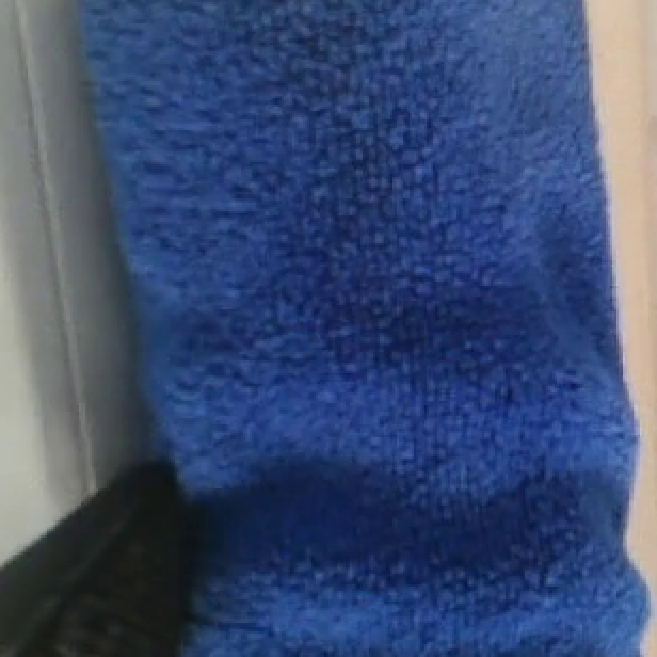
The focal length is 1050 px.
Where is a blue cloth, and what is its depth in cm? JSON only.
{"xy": [365, 259], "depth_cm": 10.8}
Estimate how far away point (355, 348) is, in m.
0.11
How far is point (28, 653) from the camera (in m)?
0.08
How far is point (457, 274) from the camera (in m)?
0.11
